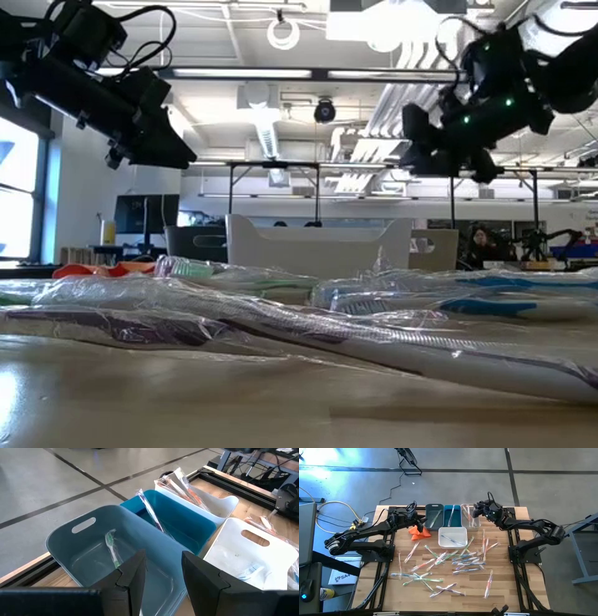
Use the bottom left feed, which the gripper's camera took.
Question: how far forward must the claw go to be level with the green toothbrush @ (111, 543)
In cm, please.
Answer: about 18.1 centimeters

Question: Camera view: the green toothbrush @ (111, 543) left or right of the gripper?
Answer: left

